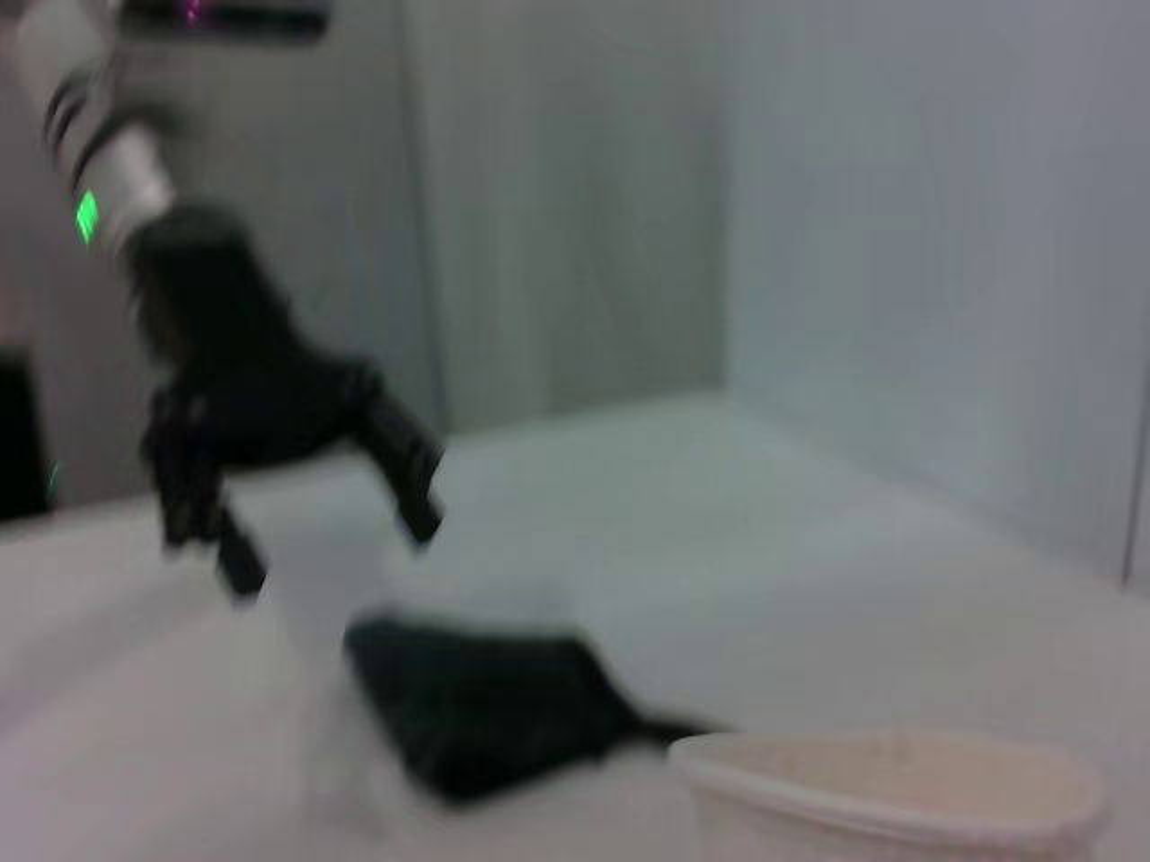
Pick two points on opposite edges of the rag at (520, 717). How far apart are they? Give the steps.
Physical size ≈ 5.9 cm
Edges: (512, 787), (531, 636)
Size in pixels = √((531 − 512)² + (787 − 636)²) = 152 px
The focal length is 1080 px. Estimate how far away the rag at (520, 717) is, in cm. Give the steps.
Depth = focal length × physical size / size in pixels = 1080 × 5.9 / 152 = 41.9 cm
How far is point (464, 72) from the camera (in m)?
1.49
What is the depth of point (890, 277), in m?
0.66
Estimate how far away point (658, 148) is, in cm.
115.1
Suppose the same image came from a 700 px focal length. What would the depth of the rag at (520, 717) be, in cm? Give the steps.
Depth = focal length × physical size / size in pixels = 700 × 5.9 / 152 = 27.2 cm
